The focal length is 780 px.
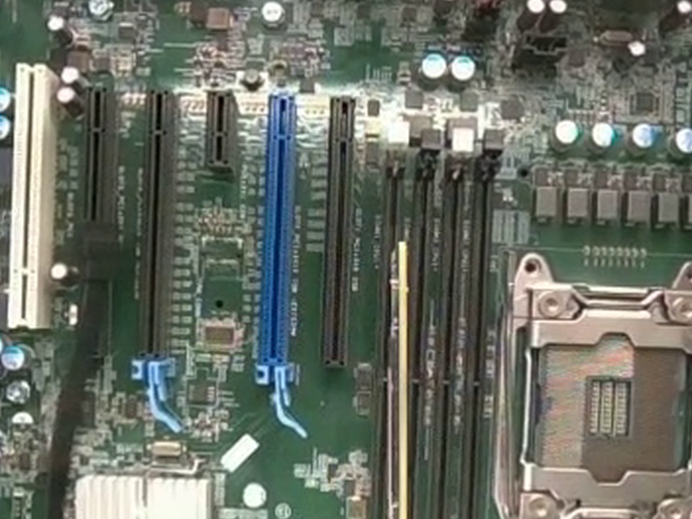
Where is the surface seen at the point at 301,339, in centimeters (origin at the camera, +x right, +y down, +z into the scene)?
(-1.5, 2.8, 26.5)

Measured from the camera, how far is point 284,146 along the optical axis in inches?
10.43

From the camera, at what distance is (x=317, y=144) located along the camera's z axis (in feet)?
0.89

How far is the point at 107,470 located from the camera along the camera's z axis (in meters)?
0.26

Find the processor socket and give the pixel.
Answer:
[606, 396]

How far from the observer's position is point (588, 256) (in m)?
0.27

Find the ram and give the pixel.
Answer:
(405,415)

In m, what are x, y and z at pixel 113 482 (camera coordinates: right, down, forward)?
(-0.079, 0.075, 0.255)

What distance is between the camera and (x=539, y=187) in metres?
0.27

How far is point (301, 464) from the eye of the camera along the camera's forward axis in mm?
262

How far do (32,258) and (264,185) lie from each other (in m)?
0.08

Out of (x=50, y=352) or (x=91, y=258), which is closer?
(x=91, y=258)

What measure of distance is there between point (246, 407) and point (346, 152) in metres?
0.09

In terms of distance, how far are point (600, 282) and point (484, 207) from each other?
0.157 feet

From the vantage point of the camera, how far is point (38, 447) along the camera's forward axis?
262 millimetres

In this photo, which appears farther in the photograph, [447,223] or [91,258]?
[447,223]

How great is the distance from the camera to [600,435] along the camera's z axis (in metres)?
0.26

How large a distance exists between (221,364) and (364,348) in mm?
50
